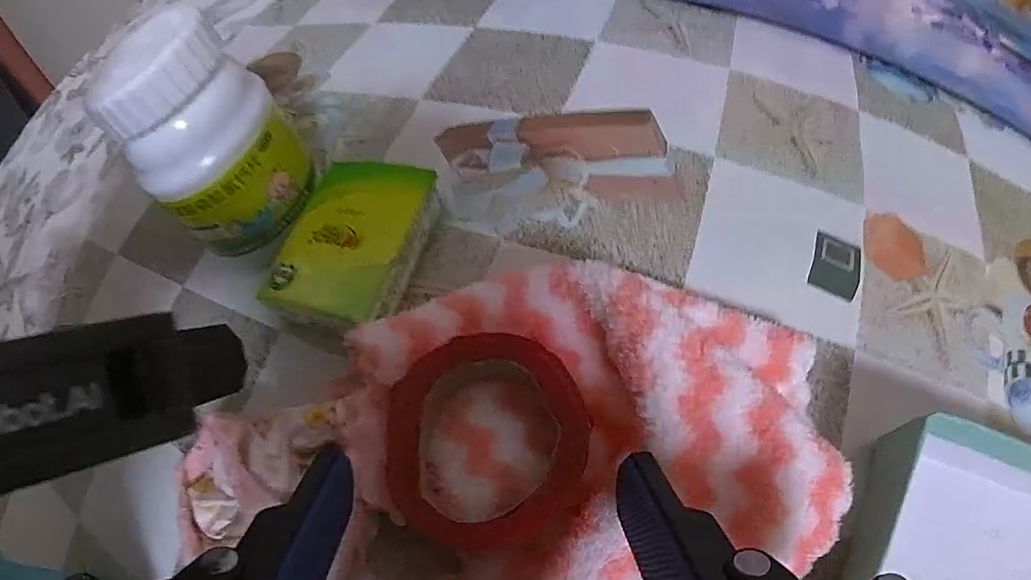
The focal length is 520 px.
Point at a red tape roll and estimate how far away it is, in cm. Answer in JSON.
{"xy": [557, 494], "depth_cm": 11.6}
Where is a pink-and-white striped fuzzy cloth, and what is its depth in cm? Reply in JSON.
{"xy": [689, 380], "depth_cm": 11.4}
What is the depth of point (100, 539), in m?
0.169
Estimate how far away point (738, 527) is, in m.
0.103
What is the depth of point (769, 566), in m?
0.069
